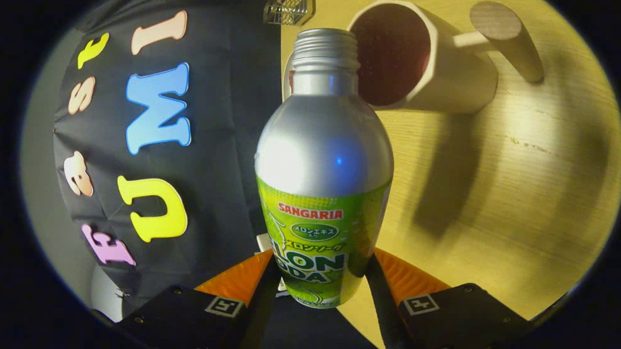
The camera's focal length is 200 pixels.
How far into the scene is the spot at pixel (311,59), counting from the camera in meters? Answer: 0.067 m
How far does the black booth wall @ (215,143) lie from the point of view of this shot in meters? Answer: 0.644 m
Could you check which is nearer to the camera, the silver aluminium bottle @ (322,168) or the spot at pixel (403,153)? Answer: the silver aluminium bottle @ (322,168)
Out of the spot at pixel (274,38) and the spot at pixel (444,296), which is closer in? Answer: the spot at pixel (444,296)
